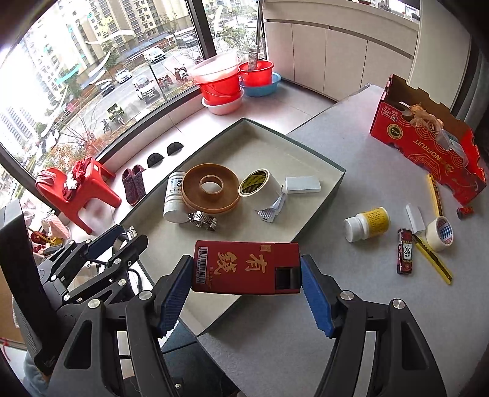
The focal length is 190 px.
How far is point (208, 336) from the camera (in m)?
0.195
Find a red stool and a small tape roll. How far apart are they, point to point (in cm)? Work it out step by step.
Red stool: pixel (94, 188), depth ≈ 86.3 cm
Small tape roll: pixel (260, 189), depth ≈ 21.8 cm
Offset across the image ≈ 94.7 cm
Depth offset = 86.3 - 21.8 = 64.5 cm
Straight-line distance = √(offset across the image² + depth offset²) = √(94.7² + 64.5²) = 114.6 cm
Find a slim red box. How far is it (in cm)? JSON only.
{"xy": [225, 266], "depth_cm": 11.0}
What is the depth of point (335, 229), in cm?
23.7
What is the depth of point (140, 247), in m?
0.166
